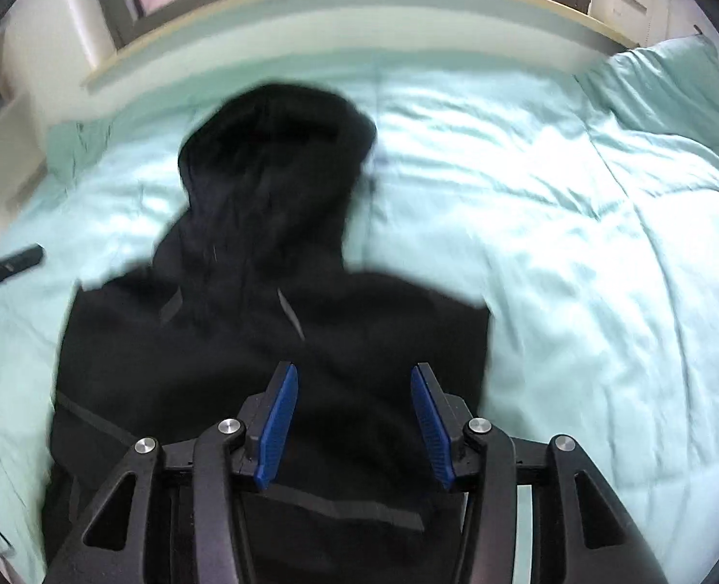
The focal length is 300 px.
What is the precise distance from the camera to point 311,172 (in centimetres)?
30.6

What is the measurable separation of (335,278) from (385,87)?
398mm

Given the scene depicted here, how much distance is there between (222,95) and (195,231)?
1.475ft

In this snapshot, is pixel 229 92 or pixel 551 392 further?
pixel 229 92

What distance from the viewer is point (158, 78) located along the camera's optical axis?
0.520 metres

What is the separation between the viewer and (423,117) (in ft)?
1.360

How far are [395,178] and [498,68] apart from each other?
0.390 m

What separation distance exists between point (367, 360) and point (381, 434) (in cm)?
6.0

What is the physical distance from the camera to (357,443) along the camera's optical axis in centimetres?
20.5

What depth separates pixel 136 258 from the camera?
1.157 ft

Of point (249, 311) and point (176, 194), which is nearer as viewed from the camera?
point (249, 311)

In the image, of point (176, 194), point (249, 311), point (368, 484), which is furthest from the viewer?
point (176, 194)

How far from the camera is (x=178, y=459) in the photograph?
64 millimetres

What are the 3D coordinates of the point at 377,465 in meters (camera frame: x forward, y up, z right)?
(0.196, -0.129, 0.014)

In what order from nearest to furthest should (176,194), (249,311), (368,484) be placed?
(368,484), (249,311), (176,194)

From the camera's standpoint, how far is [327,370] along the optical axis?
229mm

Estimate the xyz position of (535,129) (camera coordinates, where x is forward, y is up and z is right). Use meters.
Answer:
(0.395, 0.279, 0.303)

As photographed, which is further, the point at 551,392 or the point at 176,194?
the point at 176,194

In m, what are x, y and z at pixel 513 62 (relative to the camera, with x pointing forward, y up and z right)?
(0.436, 0.489, 0.332)

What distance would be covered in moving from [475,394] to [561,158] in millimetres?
392

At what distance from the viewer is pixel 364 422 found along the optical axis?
0.211m

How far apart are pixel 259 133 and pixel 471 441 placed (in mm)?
386

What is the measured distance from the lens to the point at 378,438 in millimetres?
205
